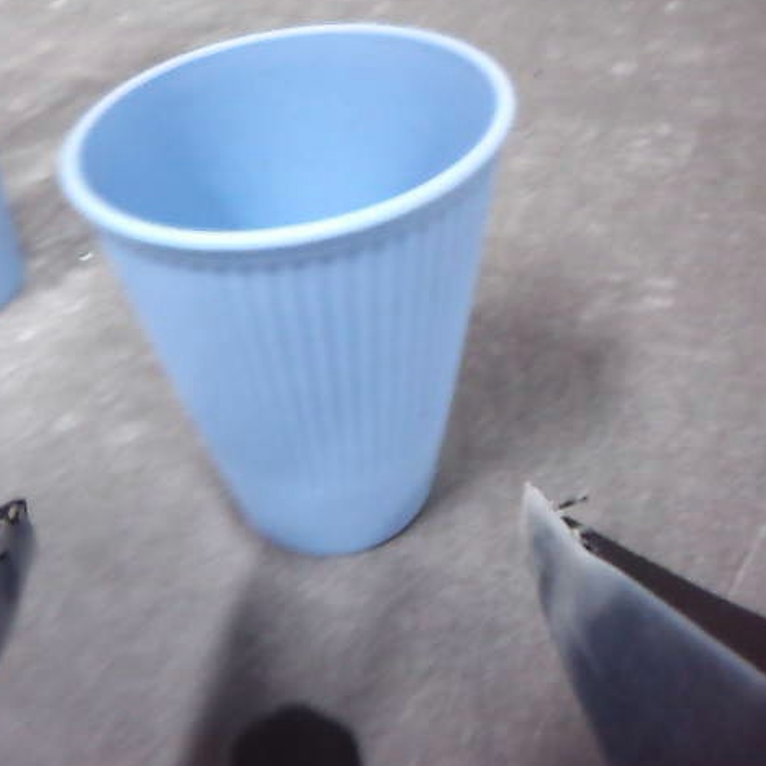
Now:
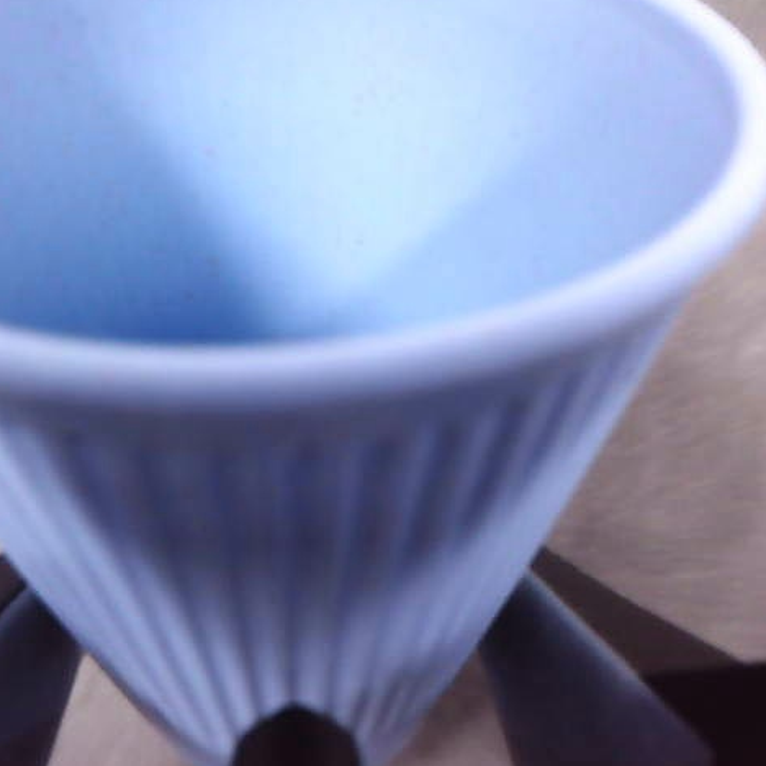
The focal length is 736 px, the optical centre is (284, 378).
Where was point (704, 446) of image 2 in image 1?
[553, 383]
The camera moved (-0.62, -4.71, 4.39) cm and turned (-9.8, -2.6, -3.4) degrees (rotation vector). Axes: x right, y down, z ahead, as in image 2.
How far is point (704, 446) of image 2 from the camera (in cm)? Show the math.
Same point in image 1: (553, 383)
Lens distortion: small
With the camera's turn undone = (553, 383) rotated by (9.8, 2.6, 3.4) degrees = (598, 273)
Disparity in y = 273 - 446 = -173 px
Pixels from centre = 273 - 378 = -105 px
Depth = (focal length · move down - pixels from centre · move ahead) / disparity = (736 · (-4.71) - (-105) · 4.39) / (-173) = (-3466.56 - (-460.95)) / (-173) = -3005.61 / (-173) = 17.4 cm
